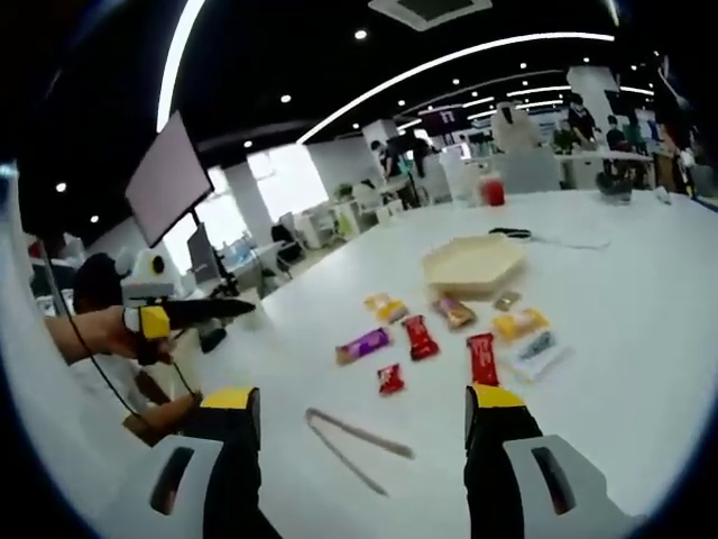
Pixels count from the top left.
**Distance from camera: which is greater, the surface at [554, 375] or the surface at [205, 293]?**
The surface at [205, 293]

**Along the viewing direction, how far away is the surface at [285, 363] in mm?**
384mm

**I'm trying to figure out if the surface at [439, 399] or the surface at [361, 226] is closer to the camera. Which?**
The surface at [439, 399]

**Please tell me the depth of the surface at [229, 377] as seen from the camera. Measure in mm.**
394mm

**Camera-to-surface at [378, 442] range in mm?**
198mm

